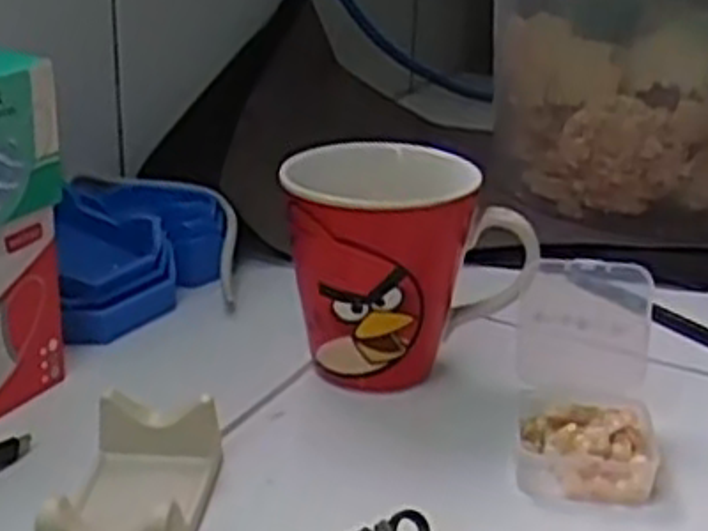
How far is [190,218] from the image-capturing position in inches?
22.58

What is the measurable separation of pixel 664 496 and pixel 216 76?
16.82 inches

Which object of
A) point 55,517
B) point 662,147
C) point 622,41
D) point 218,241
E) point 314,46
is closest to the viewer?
point 55,517

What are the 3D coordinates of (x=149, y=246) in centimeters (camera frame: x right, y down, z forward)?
(-10.7, -1.0, 56.4)

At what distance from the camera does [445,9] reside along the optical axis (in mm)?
1161

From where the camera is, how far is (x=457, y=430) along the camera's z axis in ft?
1.572

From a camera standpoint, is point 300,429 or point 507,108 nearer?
point 300,429

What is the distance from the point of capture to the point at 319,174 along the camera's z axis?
0.502 metres

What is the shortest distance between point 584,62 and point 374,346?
27.7 centimetres

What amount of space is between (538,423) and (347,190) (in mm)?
142

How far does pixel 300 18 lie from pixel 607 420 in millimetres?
427

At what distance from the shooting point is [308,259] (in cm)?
46.2

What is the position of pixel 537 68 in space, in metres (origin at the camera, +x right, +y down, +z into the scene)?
(0.112, -0.120, 0.656)

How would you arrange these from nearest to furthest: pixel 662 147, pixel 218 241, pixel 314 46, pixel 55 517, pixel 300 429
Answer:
pixel 55 517 → pixel 300 429 → pixel 218 241 → pixel 662 147 → pixel 314 46

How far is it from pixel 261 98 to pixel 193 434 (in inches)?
14.76

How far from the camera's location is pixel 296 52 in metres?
0.769

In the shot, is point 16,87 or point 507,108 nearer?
point 16,87

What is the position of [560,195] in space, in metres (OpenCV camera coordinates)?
(0.131, -0.044, 0.684)

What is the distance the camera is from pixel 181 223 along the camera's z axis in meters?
0.570

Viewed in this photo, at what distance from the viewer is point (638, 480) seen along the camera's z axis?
41.6 centimetres

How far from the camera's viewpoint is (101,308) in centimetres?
52.3

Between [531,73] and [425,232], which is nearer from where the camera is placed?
[425,232]

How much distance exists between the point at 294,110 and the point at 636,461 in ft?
1.370
